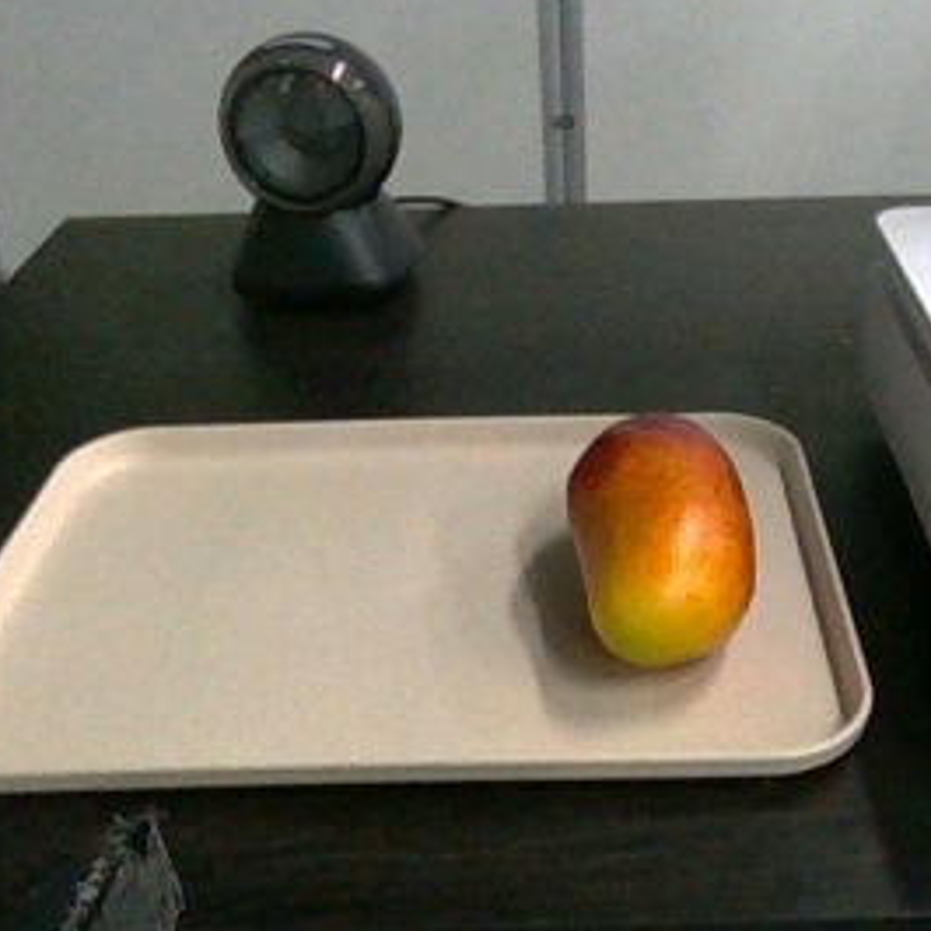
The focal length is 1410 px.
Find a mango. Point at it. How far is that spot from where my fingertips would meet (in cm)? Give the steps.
Where the fingertips would meet: pixel (727, 834), depth ~ 10.0 cm
Mango: pixel (663, 544), depth ~ 43.8 cm
Forward = object depth - fingertip depth = 43.8 - 10.0 = 33.8 cm
Right of the fingertips ~ 0.9 cm
Down from the fingertips ~ -1.4 cm
Distance = sqrt(forward**2 + right**2 + down**2) = sqrt(33.8**2 + 0.9**2 + (-1.4)**2) = 33.8 cm
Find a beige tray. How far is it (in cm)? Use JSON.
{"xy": [260, 628], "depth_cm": 48.5}
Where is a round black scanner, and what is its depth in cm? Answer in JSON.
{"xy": [316, 169], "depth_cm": 71.9}
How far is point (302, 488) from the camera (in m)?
0.567
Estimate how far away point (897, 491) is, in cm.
55.6
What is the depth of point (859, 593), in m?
0.496
